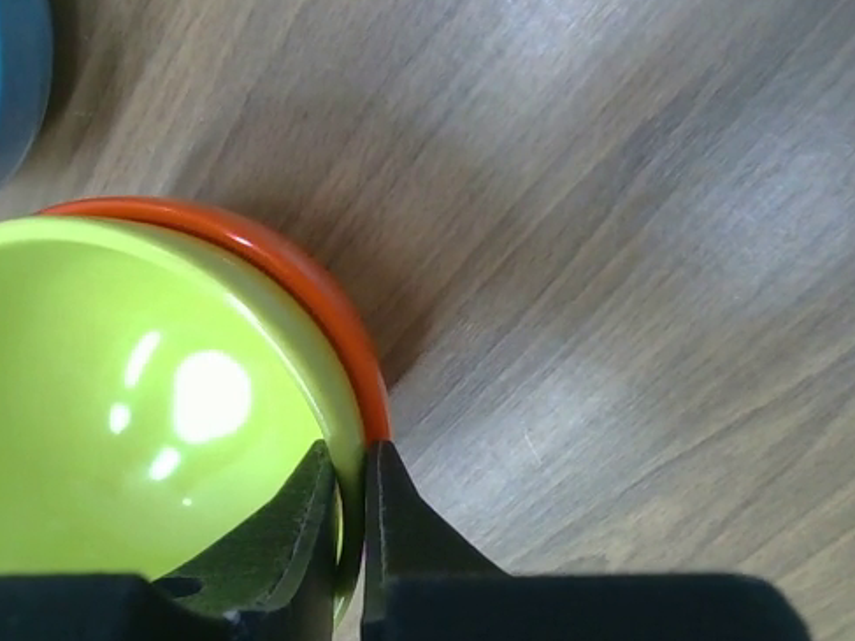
Question: Left/right offset of the blue bowl located at (13, 4) with respect to the end effector, in centimetres? Leave out the unit. Use signs: + is right.
Answer: -7.8

Question: Which direction, left or right, aligns the end effector with the orange bowl located at (227, 230)?
Answer: left

Question: Would the blue bowl located at (13, 4) remain out ahead of the end effector after it moves 5cm forward? Yes or no?
Answer: Yes.

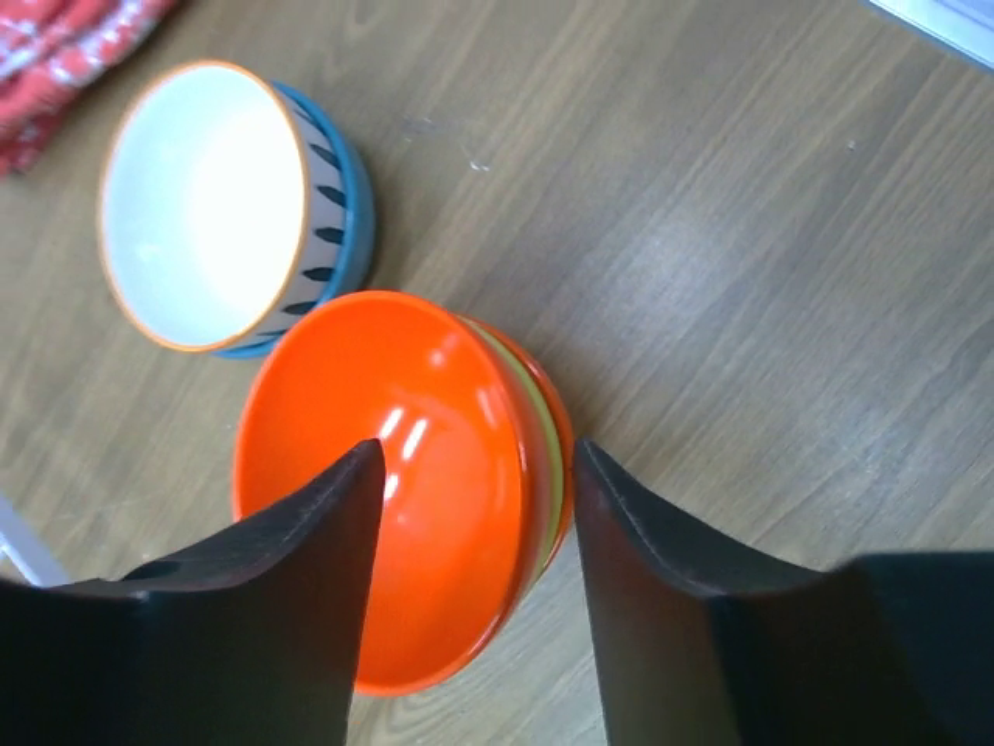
Question: Left/right offset of the orange bowl located at (384, 366) with respect to the end effector, in centimetres? Leave out the unit. Use signs: + is right.
Answer: -3.3

Question: Would the orange bowl located at (384, 366) remain out ahead of the end effector after it moves 3.1cm forward? Yes or no?
Answer: Yes.

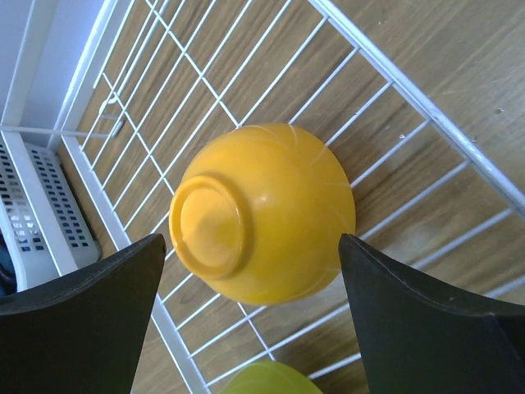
Question: Left/right offset of the yellow-green bowl located at (267, 377) with respect to the end effector, in centimetres? Leave out the unit. Positive means right.
Answer: 0.8

